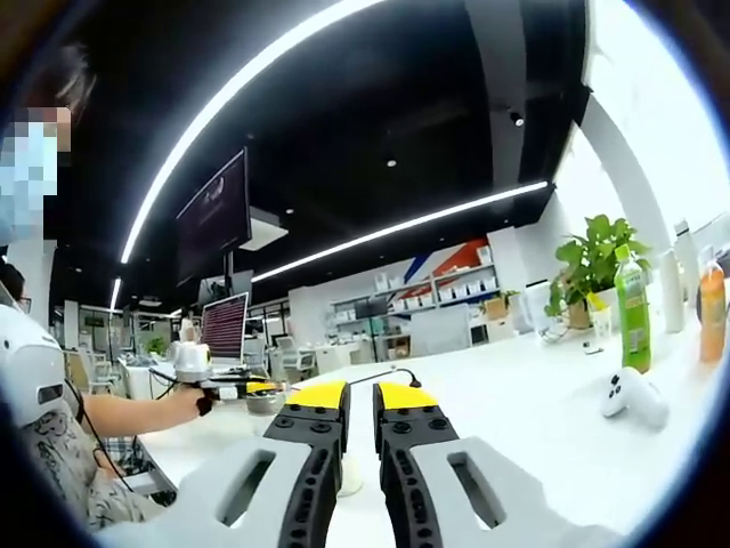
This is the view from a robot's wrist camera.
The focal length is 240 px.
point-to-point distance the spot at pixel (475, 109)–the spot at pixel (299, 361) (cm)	423
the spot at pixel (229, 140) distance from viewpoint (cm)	204
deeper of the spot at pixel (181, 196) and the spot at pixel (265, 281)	spot at pixel (265, 281)
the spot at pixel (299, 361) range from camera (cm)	350
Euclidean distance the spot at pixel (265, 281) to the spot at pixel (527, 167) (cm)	610
